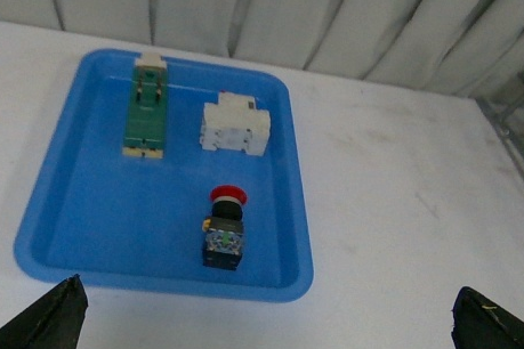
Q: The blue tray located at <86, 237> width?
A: Something like 0.253 metres.
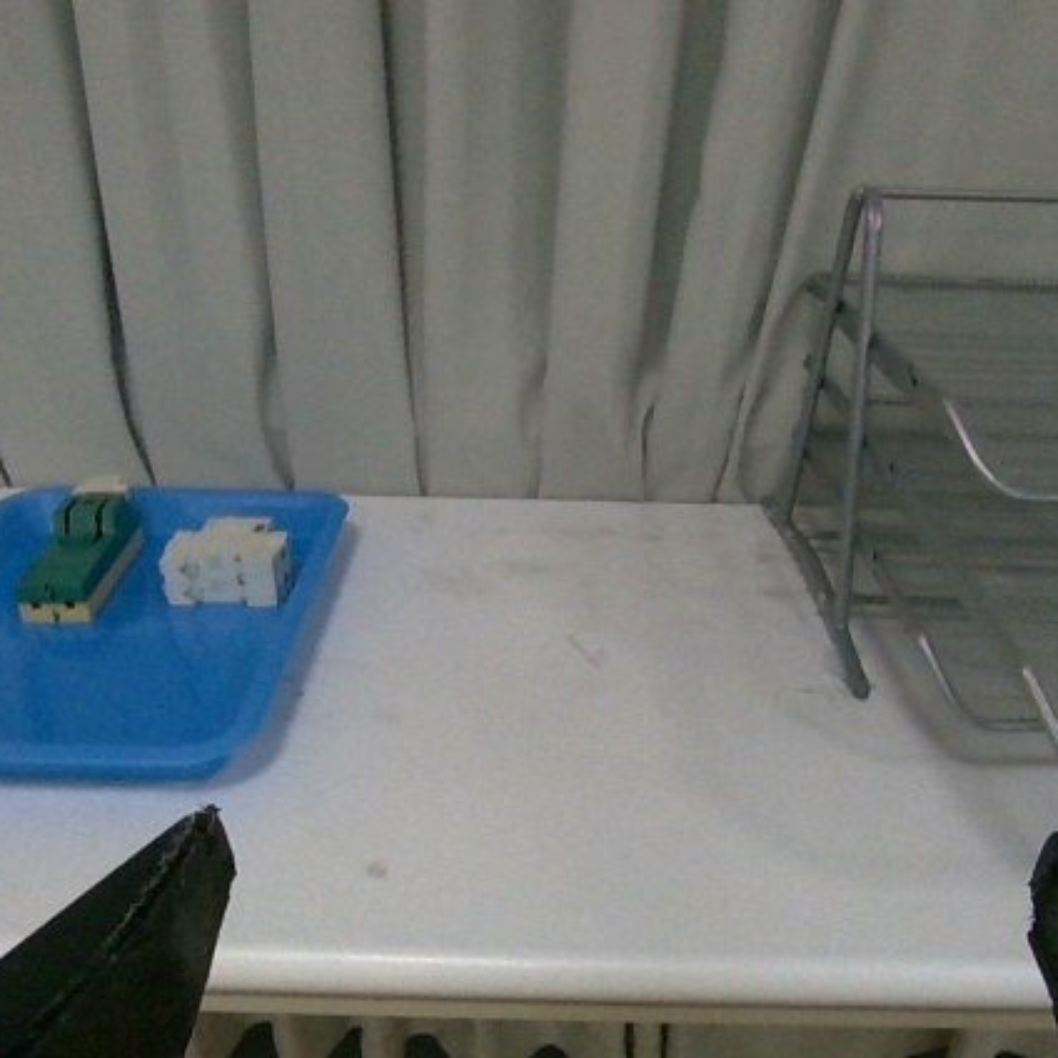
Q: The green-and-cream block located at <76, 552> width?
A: Something like 0.055 metres.
